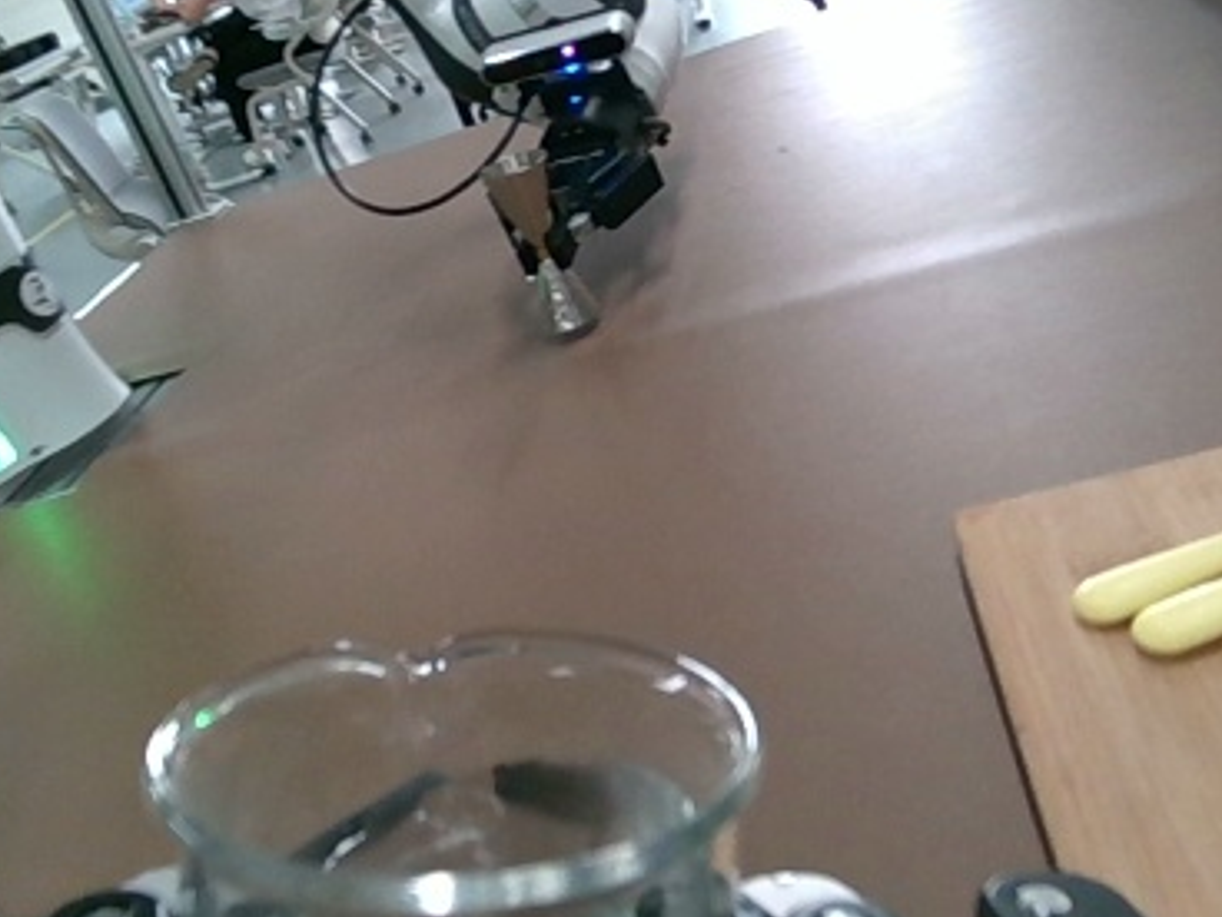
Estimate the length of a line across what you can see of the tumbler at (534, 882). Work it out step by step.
Real span ≈ 4.4 cm
Endpoints: (191, 909), (720, 868)
Apparent span = √((720 - 191)² + (909 - 868)²) = 531 px
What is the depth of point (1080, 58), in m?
1.040
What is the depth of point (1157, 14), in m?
1.071
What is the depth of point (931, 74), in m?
1.132
